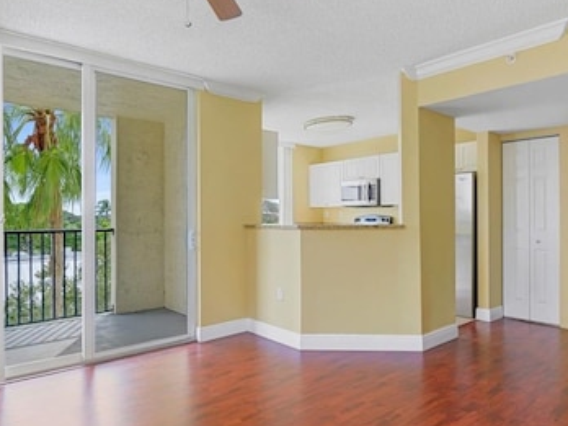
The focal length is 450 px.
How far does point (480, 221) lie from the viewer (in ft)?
17.6

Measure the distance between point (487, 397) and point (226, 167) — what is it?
3.29 m

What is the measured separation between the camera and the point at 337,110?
572cm

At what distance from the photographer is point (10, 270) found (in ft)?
13.0

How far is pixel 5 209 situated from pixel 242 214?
217cm

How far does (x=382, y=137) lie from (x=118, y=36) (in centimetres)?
478

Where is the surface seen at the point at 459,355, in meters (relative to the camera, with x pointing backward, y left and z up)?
(-3.96, -1.61, -1.30)

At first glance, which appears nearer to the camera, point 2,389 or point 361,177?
point 2,389

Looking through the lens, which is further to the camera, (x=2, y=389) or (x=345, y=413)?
(x=2, y=389)

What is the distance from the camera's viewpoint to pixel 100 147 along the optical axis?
13.7ft

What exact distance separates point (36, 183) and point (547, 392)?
14.2ft

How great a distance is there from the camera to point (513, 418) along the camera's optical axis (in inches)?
105

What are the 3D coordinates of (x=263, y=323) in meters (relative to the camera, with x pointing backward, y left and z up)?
(-4.76, 0.20, -1.18)

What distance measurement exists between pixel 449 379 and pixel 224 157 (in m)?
3.08

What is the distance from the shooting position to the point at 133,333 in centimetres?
446

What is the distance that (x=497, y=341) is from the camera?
435 centimetres

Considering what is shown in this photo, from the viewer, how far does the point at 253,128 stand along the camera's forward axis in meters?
5.12

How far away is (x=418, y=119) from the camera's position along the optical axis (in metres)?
4.13

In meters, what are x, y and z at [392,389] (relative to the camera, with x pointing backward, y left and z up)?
(-3.21, -0.80, -1.29)

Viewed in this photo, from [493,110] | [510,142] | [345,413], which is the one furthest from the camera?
[510,142]

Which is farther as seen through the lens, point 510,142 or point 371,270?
point 510,142

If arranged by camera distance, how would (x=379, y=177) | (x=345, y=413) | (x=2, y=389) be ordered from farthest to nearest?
(x=379, y=177)
(x=2, y=389)
(x=345, y=413)

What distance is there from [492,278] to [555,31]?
312 cm
